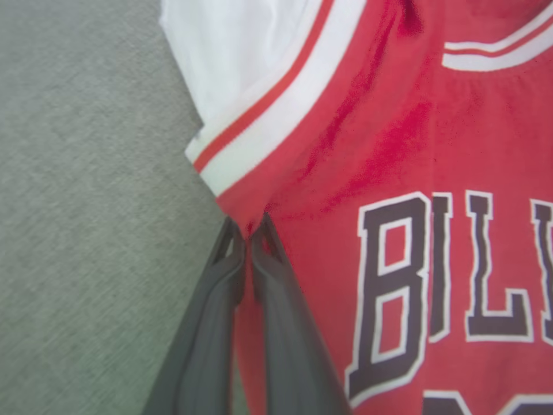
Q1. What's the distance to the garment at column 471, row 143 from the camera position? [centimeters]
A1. about 13.1 centimeters

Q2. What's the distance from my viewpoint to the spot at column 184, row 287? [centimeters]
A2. about 10.9 centimeters

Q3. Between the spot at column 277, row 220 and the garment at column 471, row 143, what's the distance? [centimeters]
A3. about 9.8 centimeters

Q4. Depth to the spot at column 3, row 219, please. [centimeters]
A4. about 10.6 centimeters

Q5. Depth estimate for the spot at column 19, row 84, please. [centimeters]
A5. about 12.0 centimeters

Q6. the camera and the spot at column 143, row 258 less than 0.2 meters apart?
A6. yes

